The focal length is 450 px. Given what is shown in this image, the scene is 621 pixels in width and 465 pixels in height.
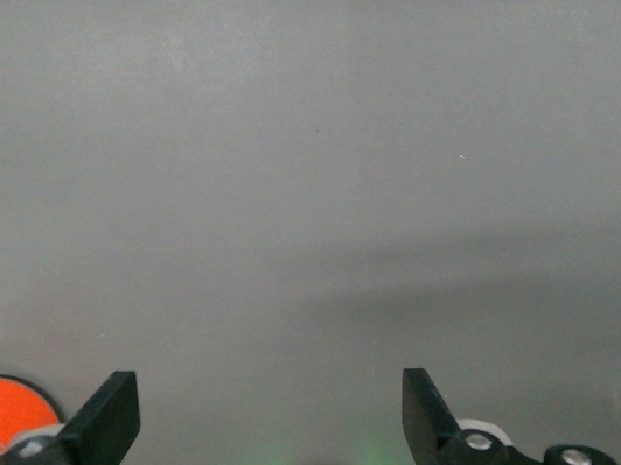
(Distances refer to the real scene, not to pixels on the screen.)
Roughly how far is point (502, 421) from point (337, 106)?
51.3 cm

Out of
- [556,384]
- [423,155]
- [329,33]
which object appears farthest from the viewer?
[556,384]

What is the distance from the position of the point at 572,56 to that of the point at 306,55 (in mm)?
331

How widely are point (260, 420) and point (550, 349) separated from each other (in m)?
0.427

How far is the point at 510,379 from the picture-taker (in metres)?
0.656

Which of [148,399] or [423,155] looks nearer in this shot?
[423,155]

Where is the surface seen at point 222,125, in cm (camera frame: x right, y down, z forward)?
(-11.1, -13.5, 56.5)

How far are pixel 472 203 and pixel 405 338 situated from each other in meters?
0.207

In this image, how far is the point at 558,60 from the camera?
1.847ft

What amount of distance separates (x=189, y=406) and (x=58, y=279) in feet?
0.836

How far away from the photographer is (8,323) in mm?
612

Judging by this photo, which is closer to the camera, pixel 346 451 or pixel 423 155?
pixel 423 155

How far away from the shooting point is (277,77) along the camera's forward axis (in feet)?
1.819

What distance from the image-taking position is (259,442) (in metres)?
0.665

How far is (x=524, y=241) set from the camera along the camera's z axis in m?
0.613

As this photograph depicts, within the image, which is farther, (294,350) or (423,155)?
(294,350)

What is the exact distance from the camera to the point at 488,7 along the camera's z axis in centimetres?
54.6

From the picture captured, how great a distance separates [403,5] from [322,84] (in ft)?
0.438

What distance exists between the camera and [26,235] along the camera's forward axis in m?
0.586

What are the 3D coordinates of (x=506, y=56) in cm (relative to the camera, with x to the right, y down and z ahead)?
(24.2, -21.8, 55.9)

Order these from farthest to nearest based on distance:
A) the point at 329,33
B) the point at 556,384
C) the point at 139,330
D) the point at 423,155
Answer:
the point at 556,384 > the point at 139,330 > the point at 423,155 > the point at 329,33

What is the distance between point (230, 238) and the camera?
597 mm

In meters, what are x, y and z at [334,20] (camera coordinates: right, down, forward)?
(0.029, -0.257, 0.542)
